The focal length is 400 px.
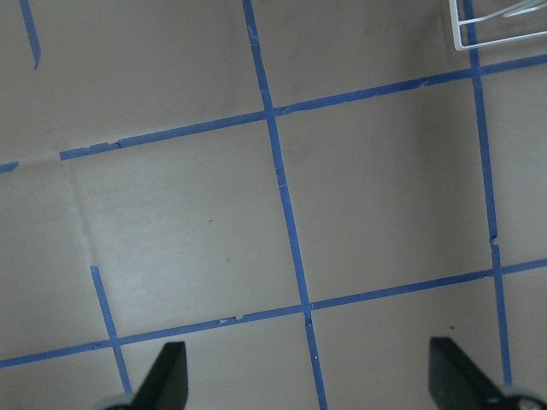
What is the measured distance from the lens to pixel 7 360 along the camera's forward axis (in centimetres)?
51.0

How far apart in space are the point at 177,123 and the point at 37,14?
7.63 inches

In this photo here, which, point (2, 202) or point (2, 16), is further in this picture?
point (2, 202)

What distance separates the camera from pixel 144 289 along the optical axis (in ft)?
1.62

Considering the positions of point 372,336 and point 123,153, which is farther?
point 372,336

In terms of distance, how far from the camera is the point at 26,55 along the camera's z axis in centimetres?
44.8

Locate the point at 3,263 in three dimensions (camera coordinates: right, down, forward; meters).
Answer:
(-0.335, 0.072, 0.488)

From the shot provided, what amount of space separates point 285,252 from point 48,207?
291 millimetres

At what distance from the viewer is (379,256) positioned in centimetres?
48.5

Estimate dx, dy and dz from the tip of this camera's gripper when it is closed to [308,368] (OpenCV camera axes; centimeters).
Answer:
(3.0, 15.2, 35.0)

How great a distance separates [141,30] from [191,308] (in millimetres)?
332

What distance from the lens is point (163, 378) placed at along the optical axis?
0.390 ft

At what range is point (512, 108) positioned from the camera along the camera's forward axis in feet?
1.49

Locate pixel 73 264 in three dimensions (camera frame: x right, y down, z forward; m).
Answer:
(-0.249, 0.073, 0.488)

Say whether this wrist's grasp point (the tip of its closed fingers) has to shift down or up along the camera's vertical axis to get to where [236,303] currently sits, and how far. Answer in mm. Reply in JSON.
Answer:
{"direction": "down", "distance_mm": 66}

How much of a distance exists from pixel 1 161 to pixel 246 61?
0.31 metres

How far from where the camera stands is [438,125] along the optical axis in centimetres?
45.8

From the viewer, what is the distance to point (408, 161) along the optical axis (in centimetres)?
46.5

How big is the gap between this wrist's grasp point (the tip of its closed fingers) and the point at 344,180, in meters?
0.33

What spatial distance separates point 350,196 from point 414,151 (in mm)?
90

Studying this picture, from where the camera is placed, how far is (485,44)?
1.443 ft

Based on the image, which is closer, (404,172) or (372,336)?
(404,172)

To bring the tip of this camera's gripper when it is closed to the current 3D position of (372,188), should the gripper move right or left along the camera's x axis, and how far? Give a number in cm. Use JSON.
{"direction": "right", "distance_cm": 10.3}

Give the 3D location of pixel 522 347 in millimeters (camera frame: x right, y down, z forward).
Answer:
(316, 182, 505)

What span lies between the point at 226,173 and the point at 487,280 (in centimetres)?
34.5
